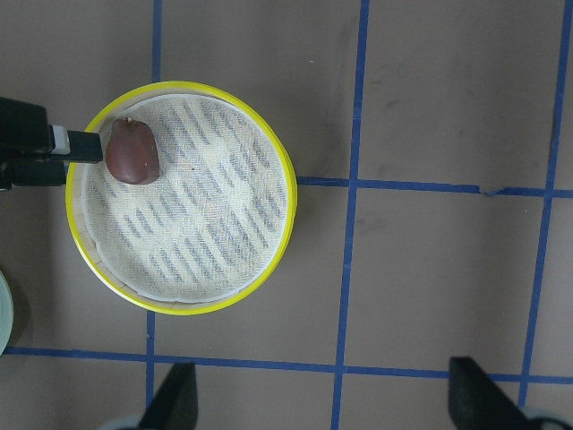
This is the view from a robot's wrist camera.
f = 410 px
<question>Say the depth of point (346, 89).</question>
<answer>489 mm</answer>
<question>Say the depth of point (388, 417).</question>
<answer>536 mm</answer>
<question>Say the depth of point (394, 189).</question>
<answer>502 mm</answer>
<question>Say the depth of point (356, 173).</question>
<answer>500 mm</answer>
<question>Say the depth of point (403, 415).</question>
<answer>536 mm</answer>
